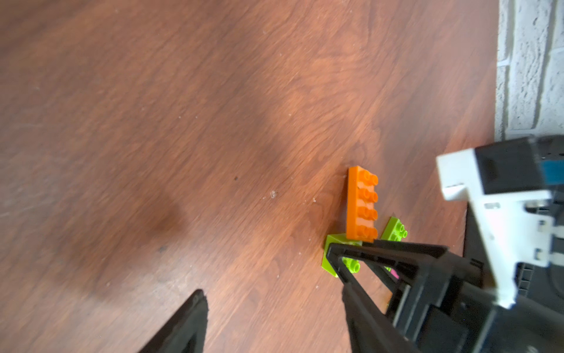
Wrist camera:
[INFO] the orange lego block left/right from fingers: Right: 8.1 cm.
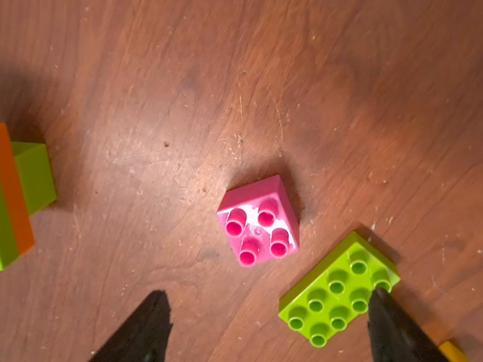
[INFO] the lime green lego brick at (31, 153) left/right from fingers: Left: 12.7 cm.
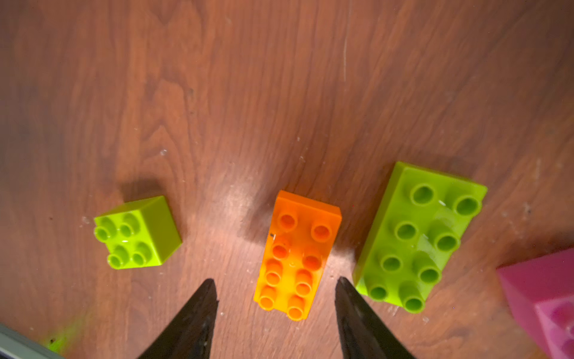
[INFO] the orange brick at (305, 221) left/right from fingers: Right: 1.2 cm.
